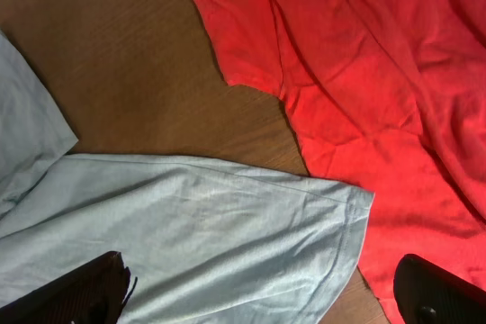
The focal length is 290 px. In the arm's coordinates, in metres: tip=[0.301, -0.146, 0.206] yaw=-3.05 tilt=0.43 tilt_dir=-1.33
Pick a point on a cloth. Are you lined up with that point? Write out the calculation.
Cloth: at (409, 80)
Spot straight below the gripper: (274, 193)
Offset right in the picture ≈ 0.132 m
Offset up in the picture ≈ 0.114 m
Picture right, in the arm's axes = (cos(yaw), sin(yaw)) = (cos(-3.05), sin(-3.05)) = (-0.996, -0.091)
Picture up, in the arm's axes = (-sin(yaw), cos(yaw)) = (0.091, -0.996)
Move = offset right * picture right + offset up * picture up = 0.132 * (-0.996, -0.091) + 0.114 * (0.091, -0.996) = (-0.121, -0.126) m
Goal = tip + move = (0.301, -0.146) + (-0.121, -0.126) = (0.180, -0.272) m
Distance to move = sqrt((-0.121)^2 + (-0.126)^2) = 0.175 m
Lined up (within 0.02 m)? 0.175 >= 0.02, so no
